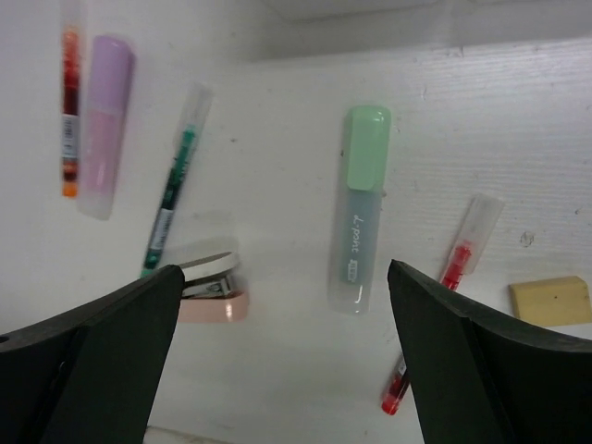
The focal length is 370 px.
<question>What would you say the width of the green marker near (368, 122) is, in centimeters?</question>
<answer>2.3 centimeters</answer>
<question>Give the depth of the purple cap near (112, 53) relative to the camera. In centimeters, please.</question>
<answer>22.9 centimeters</answer>
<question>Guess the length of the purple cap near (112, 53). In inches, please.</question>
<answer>1.7 inches</answer>
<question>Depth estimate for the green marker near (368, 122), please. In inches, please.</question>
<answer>7.6 inches</answer>
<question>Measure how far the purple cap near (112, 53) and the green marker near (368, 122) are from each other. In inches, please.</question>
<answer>6.6 inches</answer>
